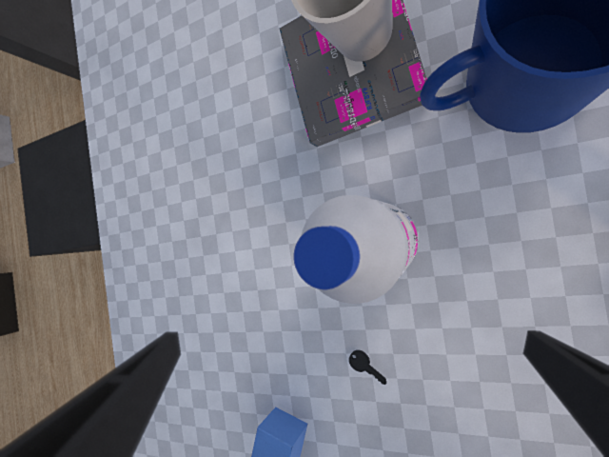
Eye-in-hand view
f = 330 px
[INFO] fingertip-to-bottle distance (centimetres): 7
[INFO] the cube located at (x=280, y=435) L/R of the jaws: left
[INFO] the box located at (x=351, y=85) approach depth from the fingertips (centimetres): 24
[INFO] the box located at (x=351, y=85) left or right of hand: right
